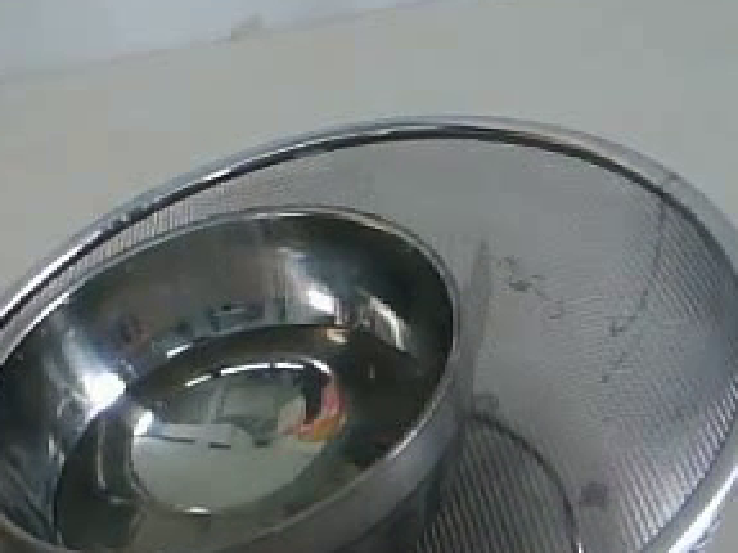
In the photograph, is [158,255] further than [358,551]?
Yes

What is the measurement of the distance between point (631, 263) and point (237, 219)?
11.6 cm

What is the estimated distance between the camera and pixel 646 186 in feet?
1.141

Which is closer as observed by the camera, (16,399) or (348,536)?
(348,536)

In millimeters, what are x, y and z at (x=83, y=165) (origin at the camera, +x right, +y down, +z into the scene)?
(-138, -54, 608)

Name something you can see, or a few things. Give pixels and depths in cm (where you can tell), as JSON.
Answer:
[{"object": "small bowl", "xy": [225, 381], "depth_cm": 37.1}, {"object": "mesh bowl", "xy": [608, 353]}]

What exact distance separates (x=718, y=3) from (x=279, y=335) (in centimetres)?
30.1

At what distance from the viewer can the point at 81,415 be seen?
14.61 inches

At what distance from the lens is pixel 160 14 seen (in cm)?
68.0

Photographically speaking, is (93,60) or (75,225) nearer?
(75,225)

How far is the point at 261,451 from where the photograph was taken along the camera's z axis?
348 millimetres

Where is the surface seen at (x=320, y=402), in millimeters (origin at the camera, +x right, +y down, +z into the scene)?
(-14, 36, 356)

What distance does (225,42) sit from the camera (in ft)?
2.241

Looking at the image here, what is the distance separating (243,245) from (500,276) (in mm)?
80

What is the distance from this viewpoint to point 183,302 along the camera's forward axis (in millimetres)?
387

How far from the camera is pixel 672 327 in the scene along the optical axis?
1.093ft

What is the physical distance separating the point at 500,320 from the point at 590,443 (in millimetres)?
56

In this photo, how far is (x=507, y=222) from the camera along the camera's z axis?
1.273ft
